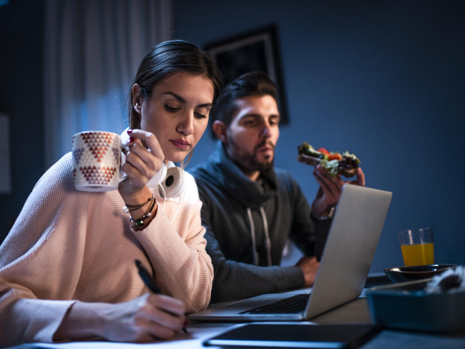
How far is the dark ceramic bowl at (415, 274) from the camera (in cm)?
102.9
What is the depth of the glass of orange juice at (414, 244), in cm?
139.1
